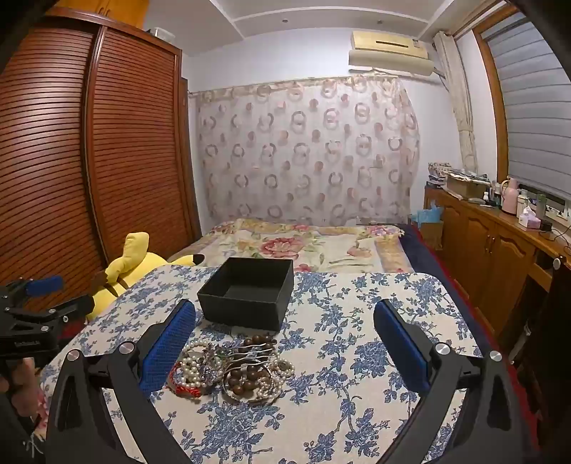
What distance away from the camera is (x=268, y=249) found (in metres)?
1.269

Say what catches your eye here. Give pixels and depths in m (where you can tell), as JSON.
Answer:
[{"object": "red cord bracelet", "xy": [184, 387]}, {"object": "black box", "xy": [246, 293], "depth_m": 0.403}, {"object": "silver bangle", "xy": [250, 396]}]

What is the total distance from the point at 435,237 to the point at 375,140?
106.5 cm

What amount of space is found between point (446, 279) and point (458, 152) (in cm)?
177.6

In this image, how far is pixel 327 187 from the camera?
2115 millimetres

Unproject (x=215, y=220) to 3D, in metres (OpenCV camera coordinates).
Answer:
(-0.803, -0.232, 2.455)

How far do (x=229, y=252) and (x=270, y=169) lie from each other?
1.237 meters

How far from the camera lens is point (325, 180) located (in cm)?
209.7

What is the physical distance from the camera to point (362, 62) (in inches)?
60.34

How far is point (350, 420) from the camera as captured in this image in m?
0.164

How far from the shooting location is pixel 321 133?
1936 millimetres

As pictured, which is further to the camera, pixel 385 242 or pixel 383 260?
pixel 385 242

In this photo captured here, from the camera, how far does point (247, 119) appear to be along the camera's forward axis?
1988 mm

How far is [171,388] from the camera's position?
202mm

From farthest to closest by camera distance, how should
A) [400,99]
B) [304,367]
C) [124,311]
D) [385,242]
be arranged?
[400,99] → [385,242] → [124,311] → [304,367]

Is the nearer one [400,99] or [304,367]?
[304,367]

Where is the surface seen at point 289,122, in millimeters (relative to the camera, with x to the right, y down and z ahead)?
(47, -1167, 1946)

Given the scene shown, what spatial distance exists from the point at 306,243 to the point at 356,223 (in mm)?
1090
